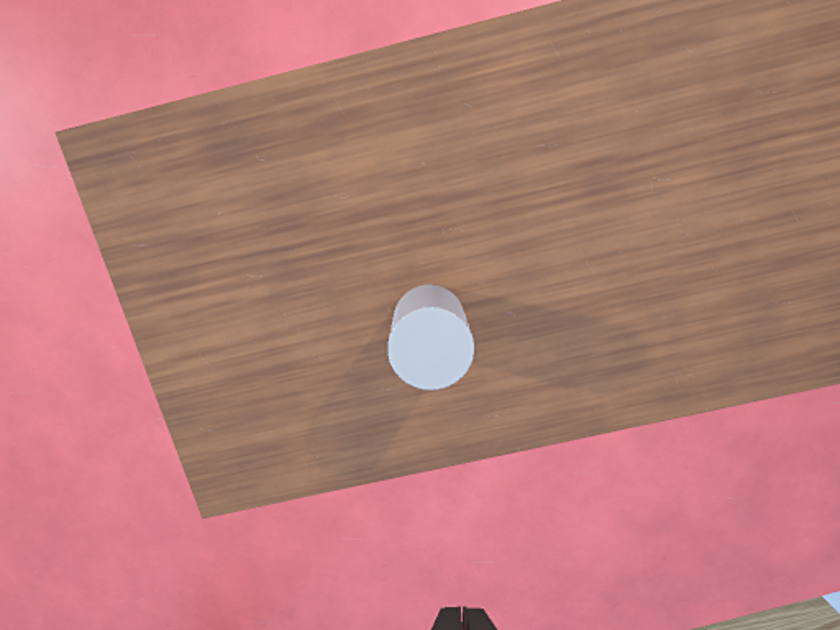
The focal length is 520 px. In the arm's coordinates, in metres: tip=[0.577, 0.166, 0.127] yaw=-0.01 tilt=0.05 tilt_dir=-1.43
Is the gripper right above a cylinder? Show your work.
Cylinder: pixel (430, 338)
Where the gripper would land: (436, 356)
Gap right in the picture ≈ -0.004 m
Gap up in the picture ≈ 0.012 m
Picture right, in the arm's axes = (cos(yaw), sin(yaw)) = (cos(-0.01), sin(-0.01)) = (1.000, -0.010)
Picture up, in the arm's axes = (-sin(yaw), cos(yaw)) = (0.010, 1.000)
Move = gap right * picture right + gap up * picture up = -0.004 * (1.000, -0.010) + 0.012 * (0.010, 1.000) = (-0.004, 0.012) m
Target = tip + move = (0.577, 0.166) + (-0.004, 0.012) = (0.573, 0.178) m
Distance to move = sqrt((-0.004)^2 + 0.012^2) = 0.013 m
Lined up (within 0.02 m)? 0.013 < 0.02, so yes
